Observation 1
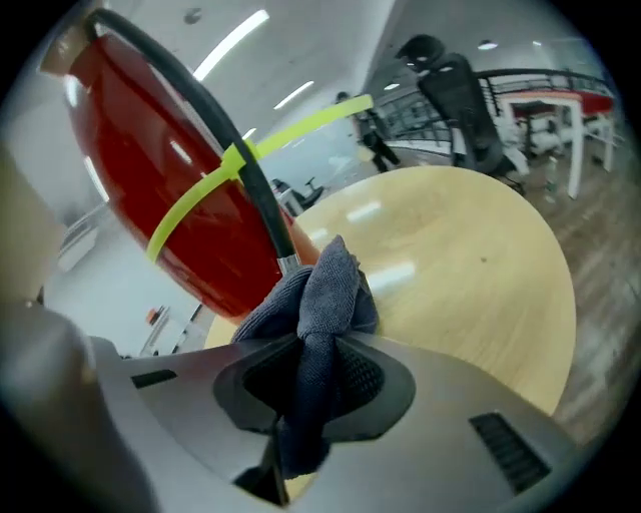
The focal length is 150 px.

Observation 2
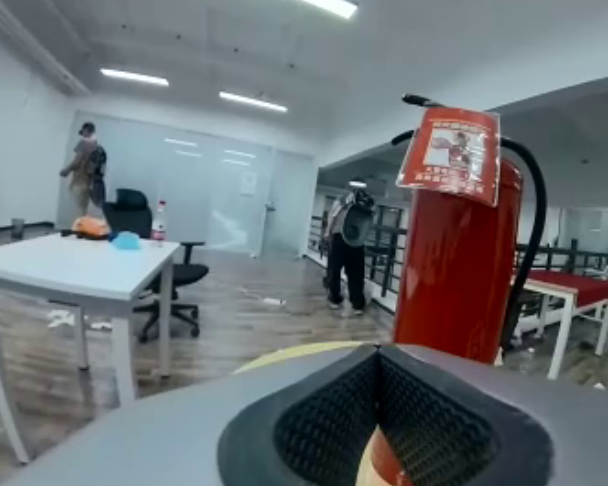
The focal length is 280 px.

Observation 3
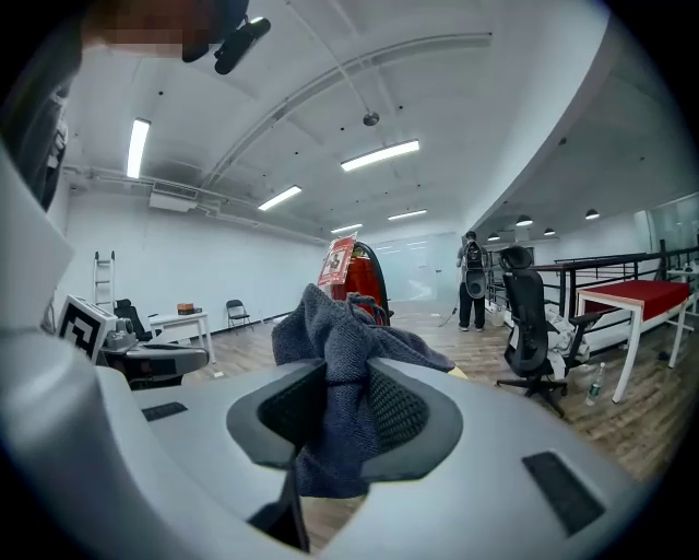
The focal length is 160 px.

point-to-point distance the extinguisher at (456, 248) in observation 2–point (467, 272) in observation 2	0.03 m.
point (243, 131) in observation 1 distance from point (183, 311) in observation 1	6.15 m.
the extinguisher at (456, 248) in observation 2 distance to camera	0.25 m.
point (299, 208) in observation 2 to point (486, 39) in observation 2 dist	4.86 m.
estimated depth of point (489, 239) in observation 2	0.24 m.
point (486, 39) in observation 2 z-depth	1.83 m.
